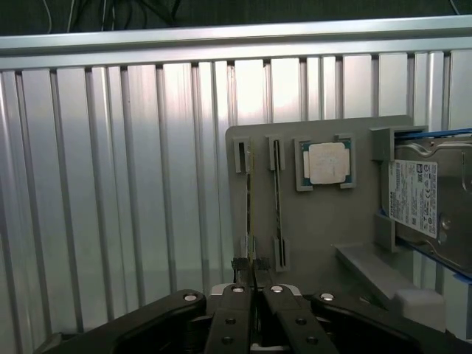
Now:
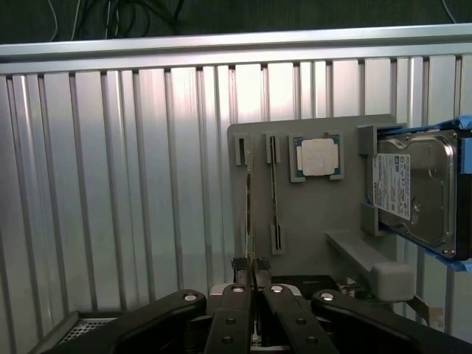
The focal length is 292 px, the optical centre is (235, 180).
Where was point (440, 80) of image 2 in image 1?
[463, 77]
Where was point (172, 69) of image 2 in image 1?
[165, 65]
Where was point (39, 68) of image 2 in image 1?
[17, 64]
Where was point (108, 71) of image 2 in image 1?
[93, 67]
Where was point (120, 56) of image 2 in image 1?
[107, 51]
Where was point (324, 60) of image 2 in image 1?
[334, 56]
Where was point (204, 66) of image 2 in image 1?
[200, 62]
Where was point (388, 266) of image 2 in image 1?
[413, 295]
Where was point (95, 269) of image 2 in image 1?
[80, 285]
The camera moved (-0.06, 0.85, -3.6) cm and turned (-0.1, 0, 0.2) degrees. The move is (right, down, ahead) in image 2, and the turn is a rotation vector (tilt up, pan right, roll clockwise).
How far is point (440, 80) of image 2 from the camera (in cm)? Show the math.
Same point in image 1: (463, 77)
Lens distortion: small
Without the rotation = (463, 77) rotated by (0.1, 0, -0.2) degrees = (463, 76)
Disparity in x = 463 - 440 = 23 px
Pixels from centre = 463 - 235 = 228 px
Depth = (focal length × move right - pixels from centre × move ahead) / disparity = (292 × (-0.06) - 228 × (-3.6)) / 23 = (-17.52 - (-820.8)) / 23 = 803.28 / 23 = 34.9 cm
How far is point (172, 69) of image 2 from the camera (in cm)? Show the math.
Same point in image 1: (165, 65)
Lens distortion: small
Without the rotation = (165, 65) rotated by (0.1, 0, -0.2) degrees = (165, 65)
Disparity in x = 165 - 172 = -7 px, too small to triangulate
Estimated depth ≈ 35.6 cm
